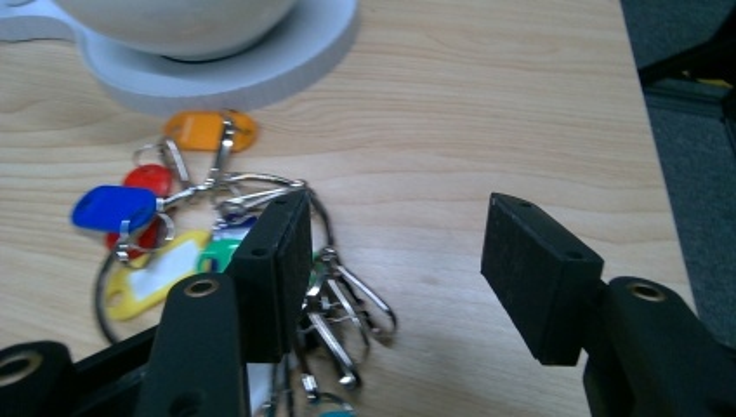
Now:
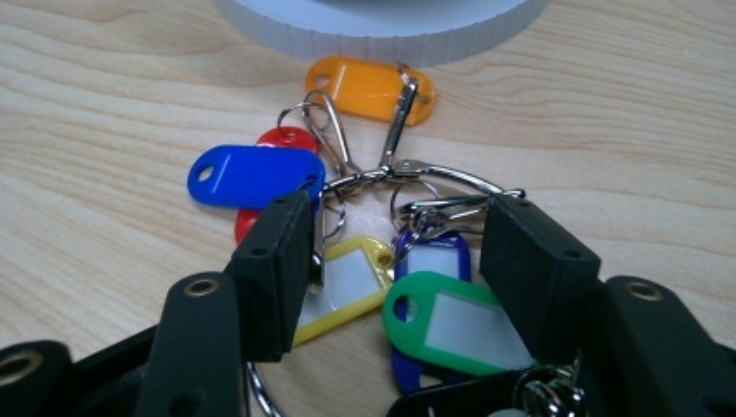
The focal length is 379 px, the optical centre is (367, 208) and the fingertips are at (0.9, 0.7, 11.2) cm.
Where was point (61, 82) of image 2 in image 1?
out of view
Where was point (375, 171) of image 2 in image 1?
[203, 183]
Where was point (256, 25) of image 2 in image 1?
[127, 98]
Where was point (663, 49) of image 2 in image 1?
[425, 72]
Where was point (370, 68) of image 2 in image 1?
[209, 116]
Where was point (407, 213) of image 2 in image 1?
[220, 209]
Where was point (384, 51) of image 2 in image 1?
[218, 103]
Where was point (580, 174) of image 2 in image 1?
[356, 164]
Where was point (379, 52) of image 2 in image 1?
[215, 105]
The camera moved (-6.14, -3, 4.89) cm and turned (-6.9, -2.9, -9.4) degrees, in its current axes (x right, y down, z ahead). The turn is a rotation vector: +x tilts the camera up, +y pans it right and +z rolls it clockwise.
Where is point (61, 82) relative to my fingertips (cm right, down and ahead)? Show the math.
Match in image 1: out of view, so can't triangulate
Depth by eye ≈ 14.5 cm
Right of the camera = (x - centre x) · depth / focal length = (61 - 367) · 14.5 / 379 = -11.7 cm
Down from the camera = (y - centre y) · depth / focal length = (82 - 208) · 14.5 / 379 = -4.8 cm
From the fingertips = (right, down, depth) - fingertips = (-11.7, -4.8, 14.5) - (0.9, 0.7, 11.2) = (-12.6, -5.5, 3.3) cm
Would the fingertips close on that exact spot? no
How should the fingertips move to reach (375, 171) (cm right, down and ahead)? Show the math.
Match in image 1: (203, 183)
Lens distortion: small
Without the rotation = (203, 183) rotated by (6.9, 2.9, 9.4) degrees = (232, 113)
Disparity in x = 232 - 375 = -143 px
Pixels from centre = 232 - 367 = -135 px
Depth = (focal length · move right - pixels from centre · move ahead) / disparity = (379 · (-6.14) - (-135) · 4.89) / (-143) = (-2327.06 - (-660.15)) / (-143) = -1666.91 / (-143) = 11.7 cm
Right of the camera = (x - centre x) · depth / focal length = (375 - 367) · 11.7 / 379 = 0.2 cm
Down from the camera = (y - centre y) · depth / focal length = (171 - 208) · 11.7 / 379 = -1.1 cm
From the fingertips = (right, down, depth) - fingertips = (0.2, -1.1, 11.7) - (0.9, 0.7, 11.2) = (-0.7, -1.8, 0.5) cm
Would the fingertips close on that exact spot? maybe
